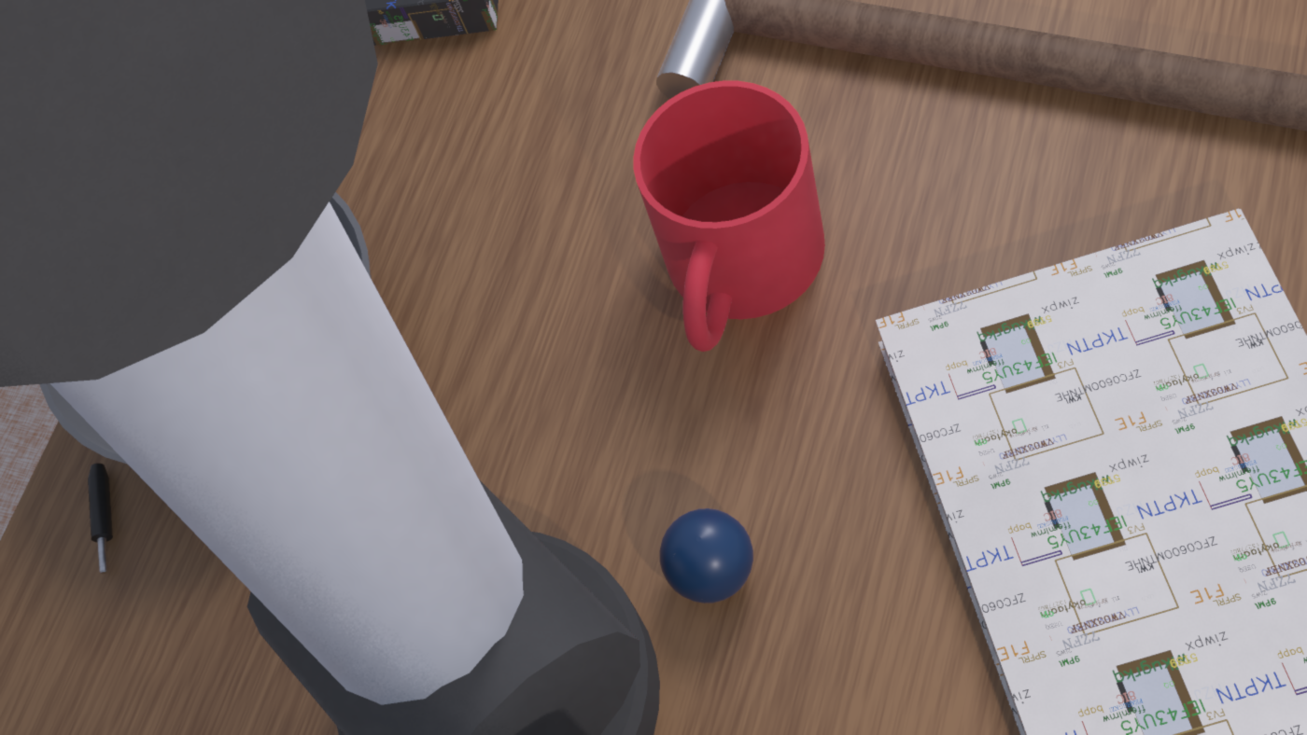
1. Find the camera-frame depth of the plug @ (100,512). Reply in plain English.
0.743 m from the camera.
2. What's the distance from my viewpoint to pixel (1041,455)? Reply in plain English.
I'd estimate 0.656 m.
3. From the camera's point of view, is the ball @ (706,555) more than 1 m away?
No
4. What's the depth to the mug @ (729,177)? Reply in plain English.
Around 0.762 m.
